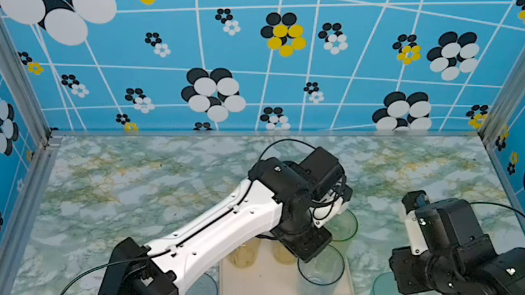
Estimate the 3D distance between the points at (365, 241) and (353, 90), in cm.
38.8
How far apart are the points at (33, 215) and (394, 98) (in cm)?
93.2
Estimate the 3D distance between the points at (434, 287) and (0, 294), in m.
0.84
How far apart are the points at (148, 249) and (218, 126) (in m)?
0.77
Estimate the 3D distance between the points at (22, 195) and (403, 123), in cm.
100.5
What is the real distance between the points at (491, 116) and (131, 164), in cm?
93.7
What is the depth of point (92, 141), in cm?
121.7
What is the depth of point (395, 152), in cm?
119.2
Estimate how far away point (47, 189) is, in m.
1.12
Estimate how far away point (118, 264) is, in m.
0.52
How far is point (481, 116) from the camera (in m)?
1.23
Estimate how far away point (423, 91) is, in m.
1.17
